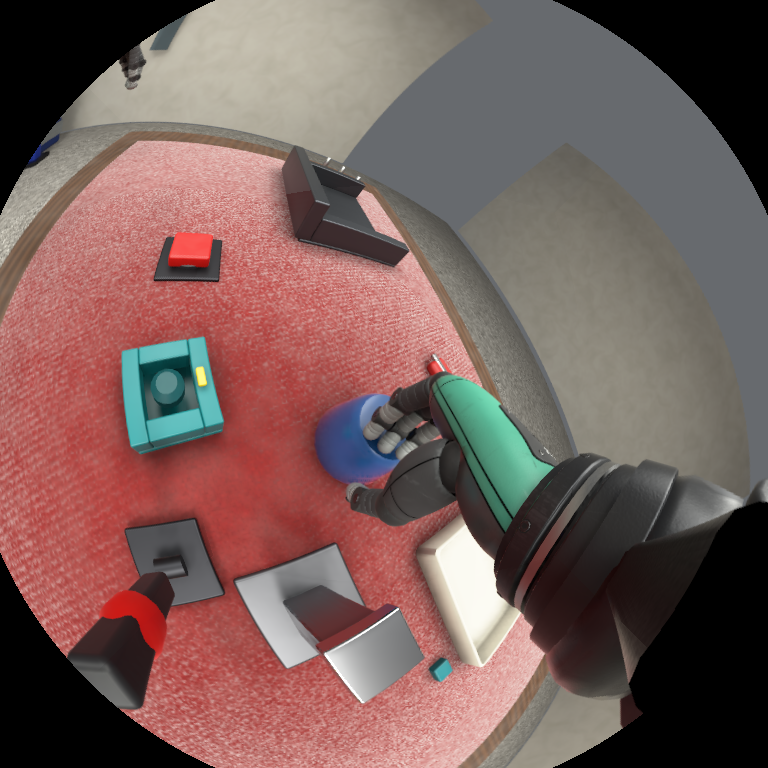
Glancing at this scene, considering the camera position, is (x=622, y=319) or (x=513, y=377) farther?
(x=622, y=319)

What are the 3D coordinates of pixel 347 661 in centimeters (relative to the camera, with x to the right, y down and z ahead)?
(-2.0, 14.9, 7.5)

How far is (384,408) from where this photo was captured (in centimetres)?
18.8

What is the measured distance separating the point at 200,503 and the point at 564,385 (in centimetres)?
628.7

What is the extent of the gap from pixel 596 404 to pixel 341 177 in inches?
241.44

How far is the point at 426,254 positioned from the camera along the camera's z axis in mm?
3315

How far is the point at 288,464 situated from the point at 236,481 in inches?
2.16

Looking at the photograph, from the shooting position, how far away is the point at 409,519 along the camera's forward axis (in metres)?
0.109

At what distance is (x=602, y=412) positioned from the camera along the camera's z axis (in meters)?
4.082

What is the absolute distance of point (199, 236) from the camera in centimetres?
22.8

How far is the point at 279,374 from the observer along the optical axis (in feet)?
0.855

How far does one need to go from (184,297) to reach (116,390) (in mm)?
132

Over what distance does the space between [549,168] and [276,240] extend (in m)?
7.938

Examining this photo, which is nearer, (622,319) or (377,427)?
(377,427)

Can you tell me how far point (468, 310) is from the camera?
10.625ft

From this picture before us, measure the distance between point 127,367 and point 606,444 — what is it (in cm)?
660.5

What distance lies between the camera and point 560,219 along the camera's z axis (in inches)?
163.58

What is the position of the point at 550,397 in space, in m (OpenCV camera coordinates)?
(3.381, 0.274, 4.364)

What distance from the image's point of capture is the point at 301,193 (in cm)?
35.3

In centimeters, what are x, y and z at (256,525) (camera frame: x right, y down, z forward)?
(-11.2, 12.4, 17.9)

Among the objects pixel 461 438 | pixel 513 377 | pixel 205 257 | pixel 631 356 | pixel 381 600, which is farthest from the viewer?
pixel 631 356

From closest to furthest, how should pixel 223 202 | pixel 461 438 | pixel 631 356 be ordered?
pixel 461 438
pixel 223 202
pixel 631 356

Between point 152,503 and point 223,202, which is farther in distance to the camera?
point 223,202
